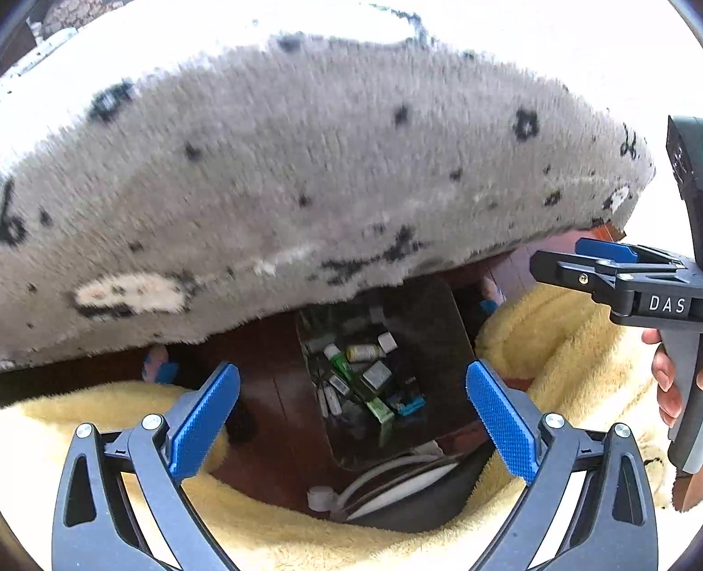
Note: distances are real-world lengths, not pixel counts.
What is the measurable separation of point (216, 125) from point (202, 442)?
123 mm

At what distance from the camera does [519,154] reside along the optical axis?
157mm

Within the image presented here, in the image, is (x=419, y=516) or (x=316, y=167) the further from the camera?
(x=419, y=516)

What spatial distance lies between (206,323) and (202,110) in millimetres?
169

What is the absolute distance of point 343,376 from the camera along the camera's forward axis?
47.6 centimetres

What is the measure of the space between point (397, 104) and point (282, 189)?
7.1 centimetres

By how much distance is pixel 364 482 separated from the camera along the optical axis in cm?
36.5

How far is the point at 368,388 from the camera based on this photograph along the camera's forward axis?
0.457m

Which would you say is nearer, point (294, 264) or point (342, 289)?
point (294, 264)

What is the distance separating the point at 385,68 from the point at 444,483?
1.300ft

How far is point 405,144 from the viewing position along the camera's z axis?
0.431 ft

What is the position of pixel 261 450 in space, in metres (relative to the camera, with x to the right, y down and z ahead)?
(-0.169, 0.310, 0.441)

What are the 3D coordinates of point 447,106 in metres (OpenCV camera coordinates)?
(0.051, -0.096, 0.121)

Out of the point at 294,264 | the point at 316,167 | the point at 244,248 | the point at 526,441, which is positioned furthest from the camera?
the point at 294,264

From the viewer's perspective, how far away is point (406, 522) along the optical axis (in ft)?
0.759

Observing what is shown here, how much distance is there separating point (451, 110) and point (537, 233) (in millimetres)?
255

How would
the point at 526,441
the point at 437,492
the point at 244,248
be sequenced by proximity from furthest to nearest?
the point at 437,492 > the point at 244,248 > the point at 526,441

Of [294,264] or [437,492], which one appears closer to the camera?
[294,264]

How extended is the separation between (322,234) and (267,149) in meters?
0.069

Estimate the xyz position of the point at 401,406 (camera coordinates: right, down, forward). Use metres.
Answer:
(0.084, 0.205, 0.439)

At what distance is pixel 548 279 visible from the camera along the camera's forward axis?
5.02 inches

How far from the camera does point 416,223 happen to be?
0.194m

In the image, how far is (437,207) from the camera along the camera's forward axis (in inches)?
7.25
